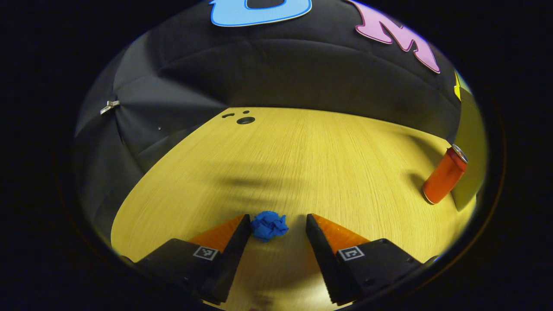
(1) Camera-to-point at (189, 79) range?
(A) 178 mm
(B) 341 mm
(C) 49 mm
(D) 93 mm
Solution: B
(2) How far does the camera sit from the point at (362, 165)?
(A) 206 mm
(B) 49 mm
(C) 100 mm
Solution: A
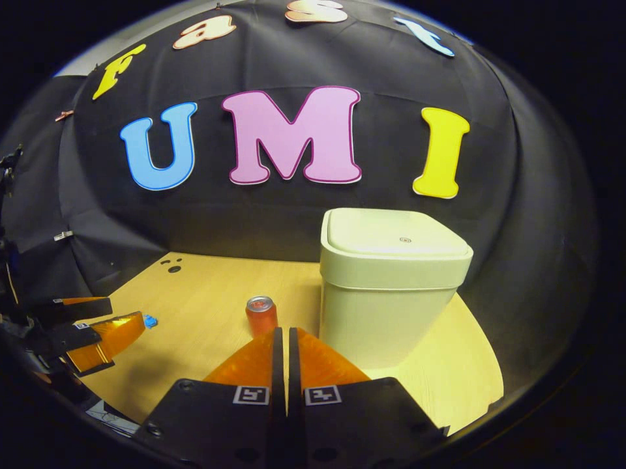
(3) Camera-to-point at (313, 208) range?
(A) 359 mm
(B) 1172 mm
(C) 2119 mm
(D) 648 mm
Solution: D
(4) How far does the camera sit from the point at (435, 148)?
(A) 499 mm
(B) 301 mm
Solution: A
